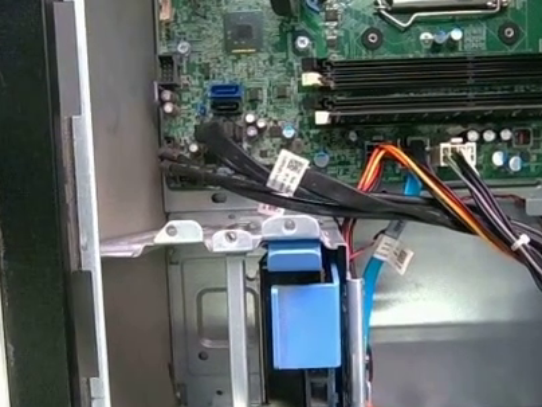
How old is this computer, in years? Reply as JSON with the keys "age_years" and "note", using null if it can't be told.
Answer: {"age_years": null, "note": "The photo doesn't show how old the computer is."}
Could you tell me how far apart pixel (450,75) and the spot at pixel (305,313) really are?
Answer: ~0.183 metres
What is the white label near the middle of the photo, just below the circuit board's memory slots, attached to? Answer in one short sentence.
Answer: The white label is on a black cable.
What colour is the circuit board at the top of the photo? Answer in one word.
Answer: Green
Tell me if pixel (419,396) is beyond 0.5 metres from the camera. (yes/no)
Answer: no
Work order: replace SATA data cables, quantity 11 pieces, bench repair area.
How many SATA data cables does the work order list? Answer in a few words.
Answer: 11 pieces
